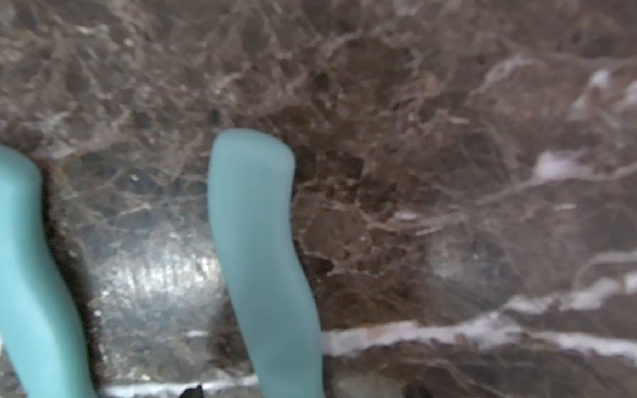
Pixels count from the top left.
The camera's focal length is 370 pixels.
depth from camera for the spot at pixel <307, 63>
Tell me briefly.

7.6cm or so.

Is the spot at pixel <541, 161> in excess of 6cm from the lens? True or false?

True.

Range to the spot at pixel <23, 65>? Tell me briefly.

It's 7.7cm away.

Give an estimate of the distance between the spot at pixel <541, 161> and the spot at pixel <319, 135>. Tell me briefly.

It comes to 4.8cm.

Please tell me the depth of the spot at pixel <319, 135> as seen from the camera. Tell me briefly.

Around 8.0cm.

